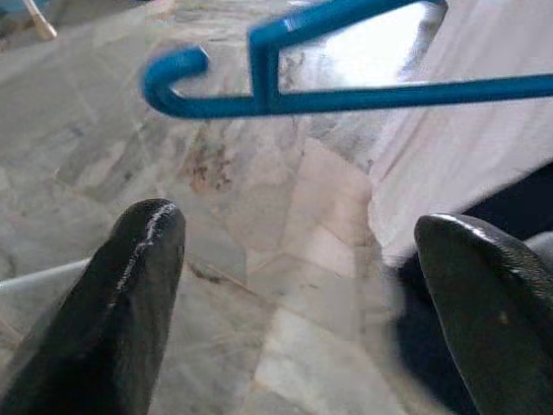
1. Tell me whether the point at column 370, row 300 is closer to the camera than the point at column 125, row 167.
(A) Yes
(B) No
A
2. Tell me whether the point at column 328, row 340 is closer to the camera than the point at column 458, row 242.
(A) No
(B) Yes
A
3. Tell me whether the point at column 489, row 228 is closer to the camera than the point at column 253, row 75.
(A) Yes
(B) No
A
4. In this picture, how far from the camera is the point at column 201, row 240?
(A) 37.0 in
(B) 76.4 in
A
